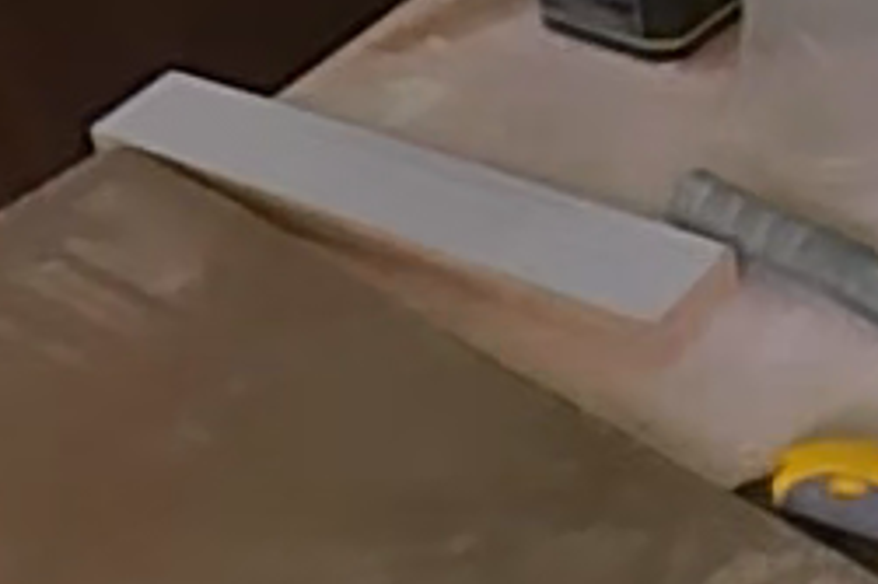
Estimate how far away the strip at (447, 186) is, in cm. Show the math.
Endpoints: (111, 109), (694, 291)
Physical size ≈ 25.1 cm
Apparent size = √((694 - 111)² + (291 - 109)²) = 611 px
Focal length ≈ 2030 px
Depth = focal length × physical size / apparent size = 2030 × 25.1 / 611 = 83.4 cm
